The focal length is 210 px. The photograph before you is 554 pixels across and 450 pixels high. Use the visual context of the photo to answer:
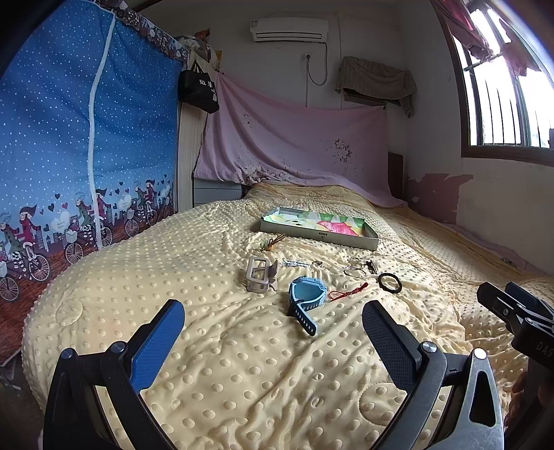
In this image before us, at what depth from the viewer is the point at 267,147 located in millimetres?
1718

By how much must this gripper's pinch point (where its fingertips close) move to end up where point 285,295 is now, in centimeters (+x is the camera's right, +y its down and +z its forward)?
(1.9, 4.9, 19.4)

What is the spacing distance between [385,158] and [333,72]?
102.9 cm

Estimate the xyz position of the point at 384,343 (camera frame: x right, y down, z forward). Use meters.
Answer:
(0.049, 0.045, 0.077)

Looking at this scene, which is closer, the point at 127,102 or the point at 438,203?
the point at 127,102

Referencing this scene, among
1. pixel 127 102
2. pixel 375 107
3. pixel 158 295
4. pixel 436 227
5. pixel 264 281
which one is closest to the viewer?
pixel 158 295

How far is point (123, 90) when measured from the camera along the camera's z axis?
631 millimetres

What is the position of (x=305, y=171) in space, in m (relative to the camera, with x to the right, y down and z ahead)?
(0.262, -0.567, 1.664)

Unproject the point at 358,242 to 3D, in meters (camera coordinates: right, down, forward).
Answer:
(0.235, 0.002, 0.558)

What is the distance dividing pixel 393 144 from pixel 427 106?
576mm

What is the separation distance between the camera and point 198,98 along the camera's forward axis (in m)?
1.186

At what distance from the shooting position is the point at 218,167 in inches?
62.55

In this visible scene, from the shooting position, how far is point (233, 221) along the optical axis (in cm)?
68.9

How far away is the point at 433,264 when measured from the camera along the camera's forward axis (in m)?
0.627

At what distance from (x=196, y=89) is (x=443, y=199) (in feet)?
6.251

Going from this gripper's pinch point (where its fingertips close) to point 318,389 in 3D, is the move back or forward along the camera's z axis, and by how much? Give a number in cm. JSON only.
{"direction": "forward", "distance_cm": 3.1}

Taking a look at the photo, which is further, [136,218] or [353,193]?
[353,193]

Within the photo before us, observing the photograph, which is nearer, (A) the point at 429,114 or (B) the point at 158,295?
(B) the point at 158,295

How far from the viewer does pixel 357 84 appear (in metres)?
1.483

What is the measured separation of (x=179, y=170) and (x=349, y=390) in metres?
1.645

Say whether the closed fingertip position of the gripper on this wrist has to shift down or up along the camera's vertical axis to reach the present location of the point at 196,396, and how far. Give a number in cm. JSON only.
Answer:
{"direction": "down", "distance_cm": 10.7}

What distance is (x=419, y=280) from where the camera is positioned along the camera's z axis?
0.372 m

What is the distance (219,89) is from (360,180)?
5.313ft

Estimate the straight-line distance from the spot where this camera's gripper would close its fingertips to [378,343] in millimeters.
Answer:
70

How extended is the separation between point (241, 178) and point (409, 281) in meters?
1.436

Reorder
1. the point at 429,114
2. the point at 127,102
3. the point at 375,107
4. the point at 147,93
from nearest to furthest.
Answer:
the point at 127,102, the point at 147,93, the point at 429,114, the point at 375,107

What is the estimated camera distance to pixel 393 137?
1.690 metres
